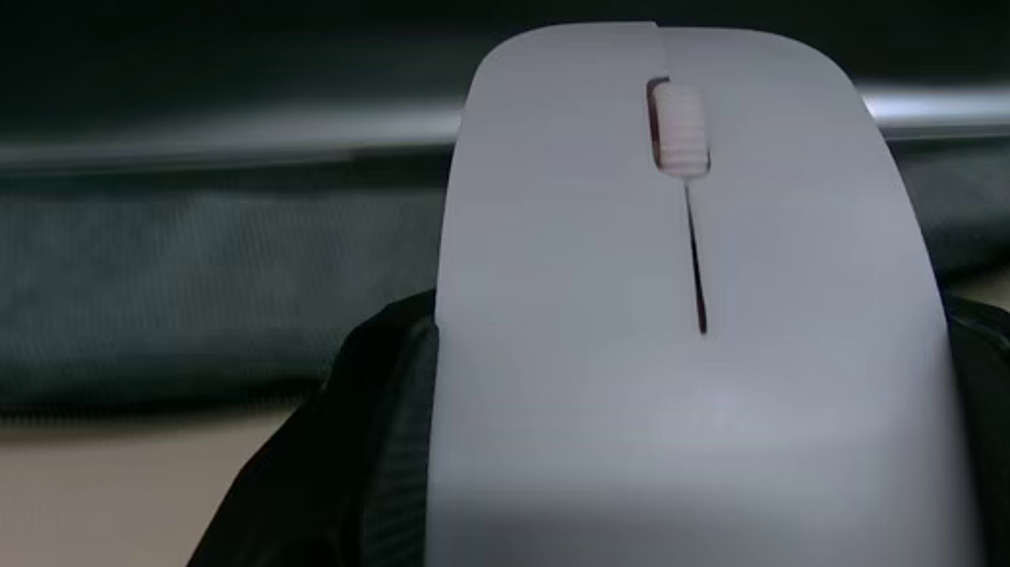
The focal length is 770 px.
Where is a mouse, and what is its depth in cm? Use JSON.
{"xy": [699, 484], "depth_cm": 7.2}
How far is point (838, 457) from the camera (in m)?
0.074
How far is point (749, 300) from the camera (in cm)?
8.1
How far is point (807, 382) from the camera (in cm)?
7.7
